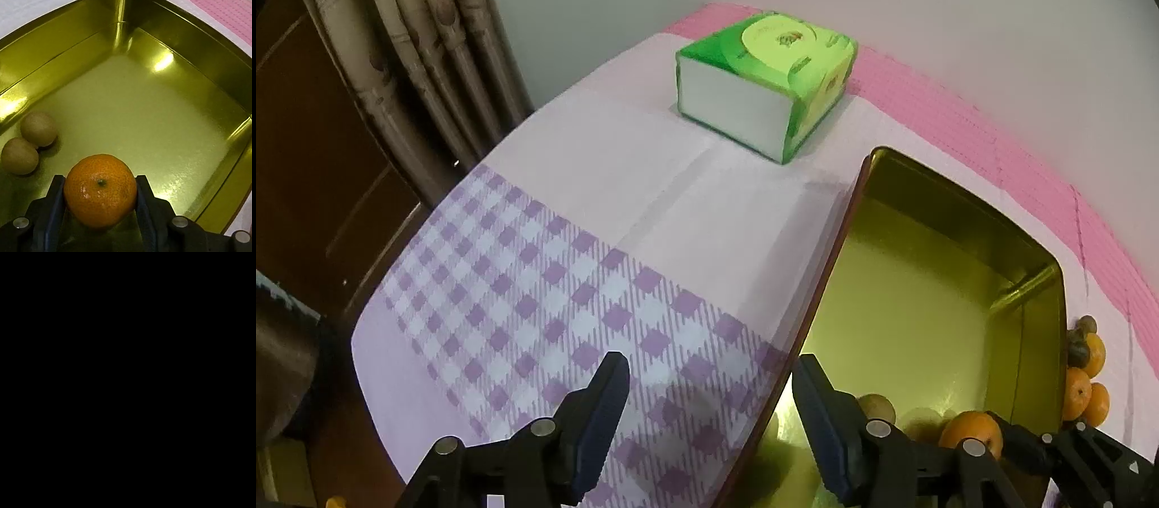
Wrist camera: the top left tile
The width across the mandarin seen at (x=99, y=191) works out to 0.037 meters.
